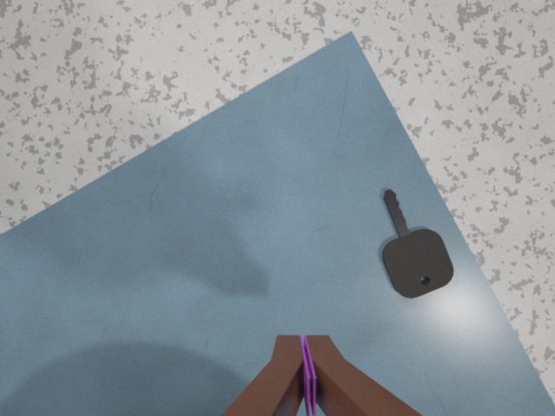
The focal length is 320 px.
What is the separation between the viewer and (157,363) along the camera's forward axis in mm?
148

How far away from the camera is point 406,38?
0.140m

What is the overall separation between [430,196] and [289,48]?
91 millimetres

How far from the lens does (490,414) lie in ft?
0.482

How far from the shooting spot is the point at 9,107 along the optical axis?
0.144 metres

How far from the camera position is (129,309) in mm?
147

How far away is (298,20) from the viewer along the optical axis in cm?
14.0

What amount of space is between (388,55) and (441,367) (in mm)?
143

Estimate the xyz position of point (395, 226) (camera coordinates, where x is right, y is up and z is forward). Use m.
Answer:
(0.052, -0.008, 0.142)

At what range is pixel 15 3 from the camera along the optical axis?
14.1cm

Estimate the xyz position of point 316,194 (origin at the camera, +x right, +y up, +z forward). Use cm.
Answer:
(1.7, 0.6, 14.3)

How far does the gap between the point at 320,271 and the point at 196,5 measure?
0.130 m

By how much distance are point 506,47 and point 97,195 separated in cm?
19.2

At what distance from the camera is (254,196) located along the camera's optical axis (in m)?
0.143
